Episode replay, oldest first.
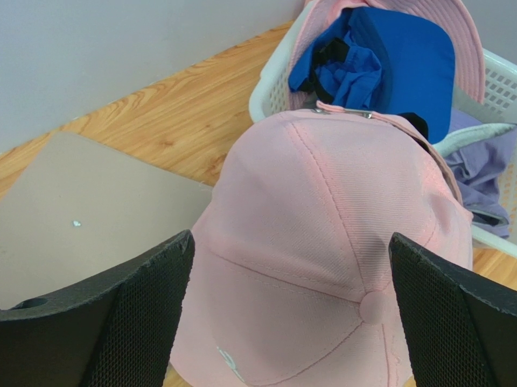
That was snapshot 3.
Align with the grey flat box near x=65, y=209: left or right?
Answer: left
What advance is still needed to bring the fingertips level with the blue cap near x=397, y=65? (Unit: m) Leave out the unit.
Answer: 0.333
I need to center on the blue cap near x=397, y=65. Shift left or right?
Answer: right
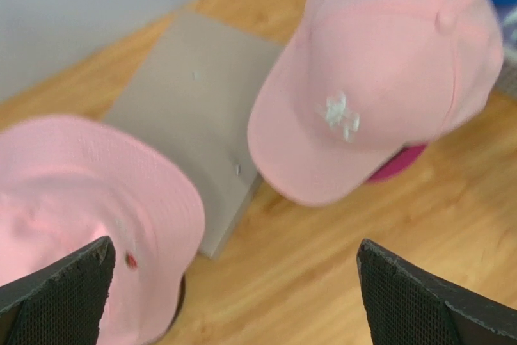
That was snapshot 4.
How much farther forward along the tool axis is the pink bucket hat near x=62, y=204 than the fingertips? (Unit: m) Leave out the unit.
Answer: 0.098
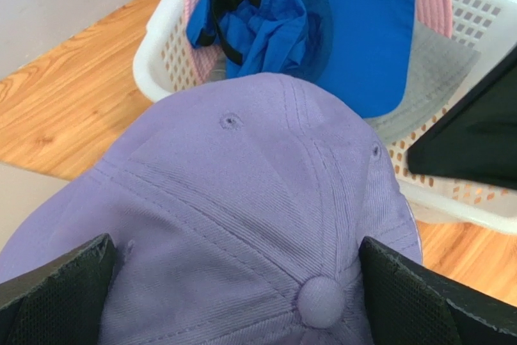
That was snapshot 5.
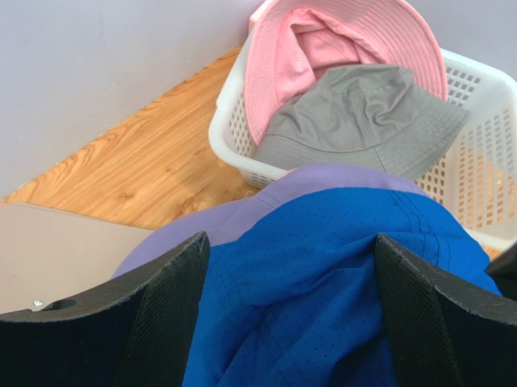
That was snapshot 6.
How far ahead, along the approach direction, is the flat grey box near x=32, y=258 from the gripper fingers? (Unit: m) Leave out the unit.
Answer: 0.094
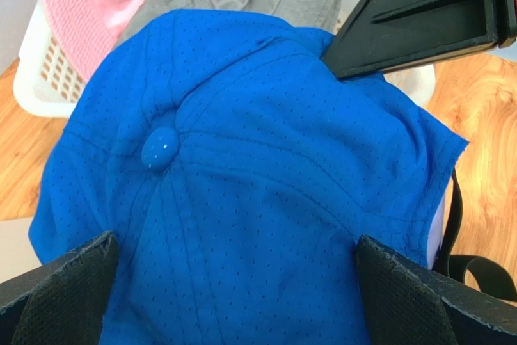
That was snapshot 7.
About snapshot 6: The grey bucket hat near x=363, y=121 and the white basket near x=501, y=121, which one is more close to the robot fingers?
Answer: grey bucket hat
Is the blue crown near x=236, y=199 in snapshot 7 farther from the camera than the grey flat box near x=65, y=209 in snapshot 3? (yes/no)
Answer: No
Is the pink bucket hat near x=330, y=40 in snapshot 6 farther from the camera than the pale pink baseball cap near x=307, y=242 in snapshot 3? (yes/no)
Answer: Yes
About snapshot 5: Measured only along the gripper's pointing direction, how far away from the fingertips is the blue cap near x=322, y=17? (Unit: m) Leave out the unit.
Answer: 0.314
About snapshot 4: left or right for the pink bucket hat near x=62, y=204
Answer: left
